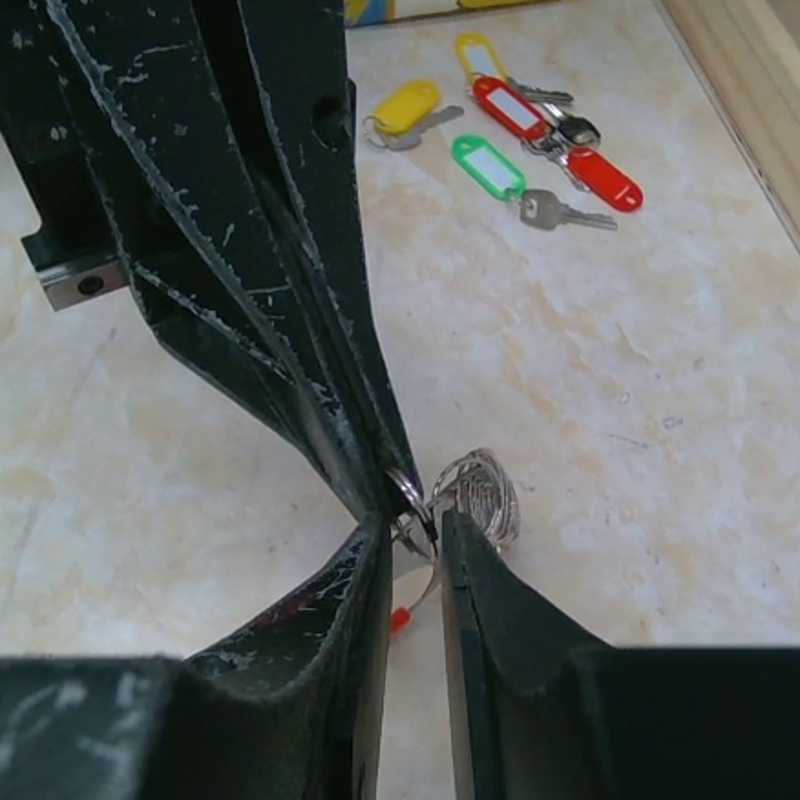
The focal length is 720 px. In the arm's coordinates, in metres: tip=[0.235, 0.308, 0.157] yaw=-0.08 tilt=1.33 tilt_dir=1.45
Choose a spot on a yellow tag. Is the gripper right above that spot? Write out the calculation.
Yellow tag: pixel (421, 95)
Where the gripper would land: (364, 643)
Gap right in the image ≈ 0.017 m
Gap up in the image ≈ 0.291 m
Image right, in the arm's axes = (cos(yaw), sin(yaw)) = (cos(-0.08), sin(-0.08)) = (0.997, -0.080)
Image up, in the arm's axes = (-sin(yaw), cos(yaw)) = (0.080, 0.997)
Move = gap right × image right + gap up × image up = 0.017 × (0.997, -0.080) + 0.291 × (0.080, 0.997) = (0.040, 0.289) m
New position = tip + move = (0.235, 0.308) + (0.040, 0.289) = (0.275, 0.597) m
Distance to move = √(0.040² + 0.289²) = 0.292 m
Lined up (within 0.02 m)? 0.292 ≥ 0.02, so no
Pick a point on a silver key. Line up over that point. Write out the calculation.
Silver key: pixel (541, 210)
Where the gripper would land: (364, 643)
Gap right in the image ≈ 0.083 m
Gap up in the image ≈ 0.221 m
Image right, in the arm's axes = (cos(yaw), sin(yaw)) = (cos(-0.08), sin(-0.08)) = (0.997, -0.080)
Image up, in the arm's axes = (-sin(yaw), cos(yaw)) = (0.080, 0.997)
Move = gap right × image right + gap up × image up = 0.083 × (0.997, -0.080) + 0.221 × (0.080, 0.997) = (0.100, 0.214) m
New position = tip + move = (0.235, 0.308) + (0.100, 0.214) = (0.335, 0.522) m
Distance to move = √(0.100² + 0.214²) = 0.236 m
Lined up before moving (within 0.02 m)? 0.236 ≥ 0.02, so no
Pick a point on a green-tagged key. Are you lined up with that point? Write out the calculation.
Green-tagged key: pixel (477, 156)
Where the gripper would land: (364, 643)
Gap right in the image ≈ 0.049 m
Gap up in the image ≈ 0.254 m
Image right, in the arm's axes = (cos(yaw), sin(yaw)) = (cos(-0.08), sin(-0.08)) = (0.997, -0.080)
Image up, in the arm's axes = (-sin(yaw), cos(yaw)) = (0.080, 0.997)
Move = gap right × image right + gap up × image up = 0.049 × (0.997, -0.080) + 0.254 × (0.080, 0.997) = (0.069, 0.249) m
New position = tip + move = (0.235, 0.308) + (0.069, 0.249) = (0.304, 0.557) m
Distance to move = √(0.069² + 0.249²) = 0.258 m
Lined up (within 0.02 m)? 0.258 ≥ 0.02, so no
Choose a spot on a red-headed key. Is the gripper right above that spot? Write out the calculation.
Red-headed key: pixel (501, 101)
Where the gripper would land: (364, 643)
Gap right in the image ≈ 0.062 m
Gap up in the image ≈ 0.292 m
Image right, in the arm's axes = (cos(yaw), sin(yaw)) = (cos(-0.08), sin(-0.08)) = (0.997, -0.080)
Image up, in the arm's axes = (-sin(yaw), cos(yaw)) = (0.080, 0.997)
Move = gap right × image right + gap up × image up = 0.062 × (0.997, -0.080) + 0.292 × (0.080, 0.997) = (0.085, 0.286) m
New position = tip + move = (0.235, 0.308) + (0.085, 0.286) = (0.320, 0.594) m
Distance to move = √(0.085² + 0.286²) = 0.298 m
Lined up (within 0.02 m)? 0.298 ≥ 0.02, so no
